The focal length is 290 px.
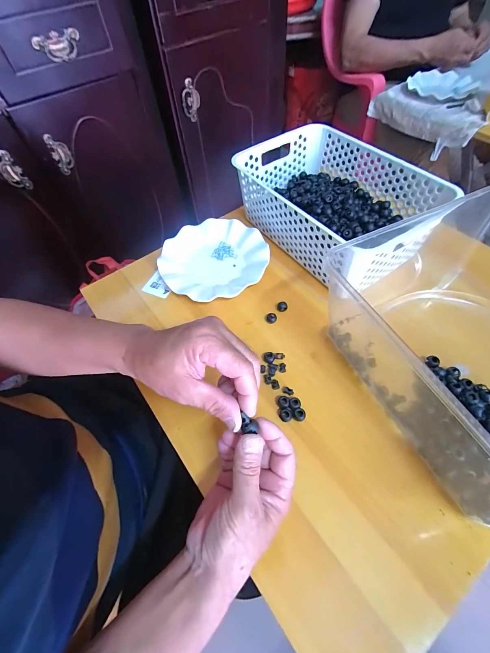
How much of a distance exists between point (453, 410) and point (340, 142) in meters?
0.492

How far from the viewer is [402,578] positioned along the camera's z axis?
0.270m

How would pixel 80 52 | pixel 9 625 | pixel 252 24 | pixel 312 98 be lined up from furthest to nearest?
pixel 312 98 > pixel 252 24 > pixel 80 52 > pixel 9 625

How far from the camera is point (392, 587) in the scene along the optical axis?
0.877ft

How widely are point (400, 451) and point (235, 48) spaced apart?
36.88 inches

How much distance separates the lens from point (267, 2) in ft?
2.266

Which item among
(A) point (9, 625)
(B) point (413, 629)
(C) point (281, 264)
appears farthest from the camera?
(C) point (281, 264)

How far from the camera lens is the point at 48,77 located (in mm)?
590

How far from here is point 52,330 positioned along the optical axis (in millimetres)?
293

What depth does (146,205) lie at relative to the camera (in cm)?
89.9

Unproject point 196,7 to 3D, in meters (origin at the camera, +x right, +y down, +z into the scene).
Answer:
(-0.107, -0.703, 0.634)

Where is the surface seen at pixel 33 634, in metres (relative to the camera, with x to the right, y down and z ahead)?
(-0.135, 0.197, 0.184)

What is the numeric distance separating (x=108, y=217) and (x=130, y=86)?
1.195ft

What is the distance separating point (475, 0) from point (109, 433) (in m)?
2.733

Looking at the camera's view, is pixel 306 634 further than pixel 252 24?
No

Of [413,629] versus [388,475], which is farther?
[388,475]

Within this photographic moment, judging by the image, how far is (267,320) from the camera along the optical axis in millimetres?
431

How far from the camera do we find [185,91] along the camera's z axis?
0.723 m

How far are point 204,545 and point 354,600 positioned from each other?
0.514ft

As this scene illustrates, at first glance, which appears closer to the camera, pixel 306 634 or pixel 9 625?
pixel 9 625

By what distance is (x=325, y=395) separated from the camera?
1.215 ft

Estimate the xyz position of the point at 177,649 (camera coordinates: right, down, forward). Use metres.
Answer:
(-0.049, 0.236, 0.210)

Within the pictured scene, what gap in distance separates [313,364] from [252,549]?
224 mm
